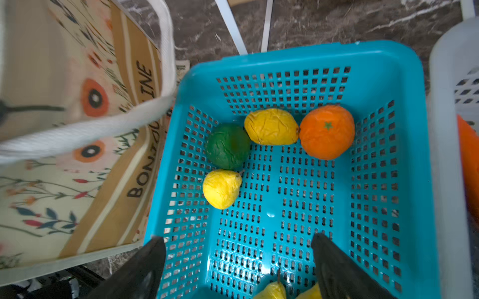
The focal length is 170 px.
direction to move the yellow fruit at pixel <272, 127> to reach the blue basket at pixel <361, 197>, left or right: right
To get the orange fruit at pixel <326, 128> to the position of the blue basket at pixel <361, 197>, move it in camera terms 3.4cm right, 7.6cm down and 1.1cm back.
